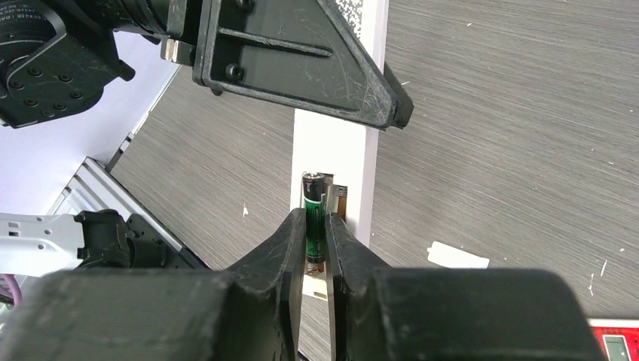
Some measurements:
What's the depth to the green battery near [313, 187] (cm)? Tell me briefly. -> The green battery near [313, 187] sits 13.9 cm from the camera.
